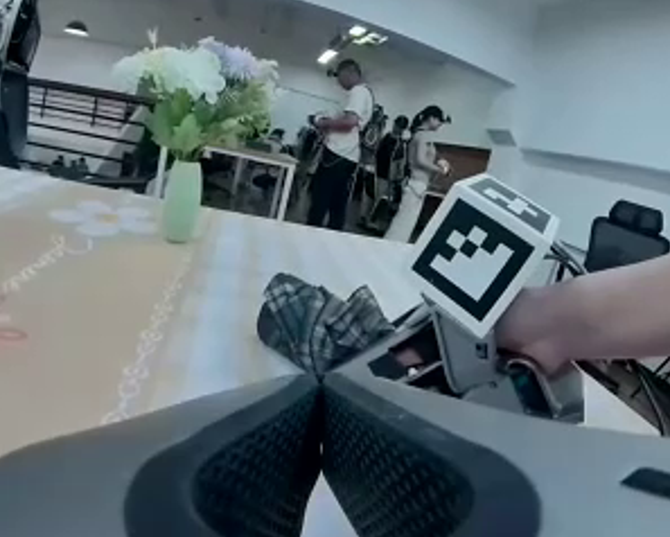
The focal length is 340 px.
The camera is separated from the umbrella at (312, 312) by 29.5 centimetres.
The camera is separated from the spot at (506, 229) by 17.7 centimetres.
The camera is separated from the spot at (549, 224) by 18.7 centimetres.
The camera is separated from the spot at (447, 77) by 460.9 centimetres.
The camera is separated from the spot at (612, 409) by 35.9 centimetres.
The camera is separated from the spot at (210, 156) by 396.1 centimetres.
